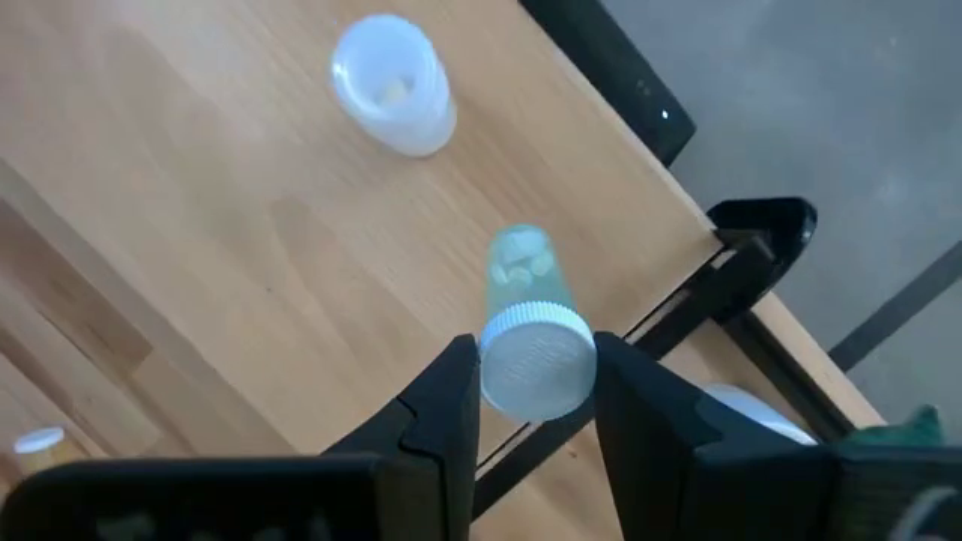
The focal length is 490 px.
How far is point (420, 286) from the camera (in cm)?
21.1
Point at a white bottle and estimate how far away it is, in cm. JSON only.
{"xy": [388, 77], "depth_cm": 14.2}
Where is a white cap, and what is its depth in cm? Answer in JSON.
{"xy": [535, 343], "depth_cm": 9.7}
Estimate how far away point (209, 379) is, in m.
0.365
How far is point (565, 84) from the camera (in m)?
0.202
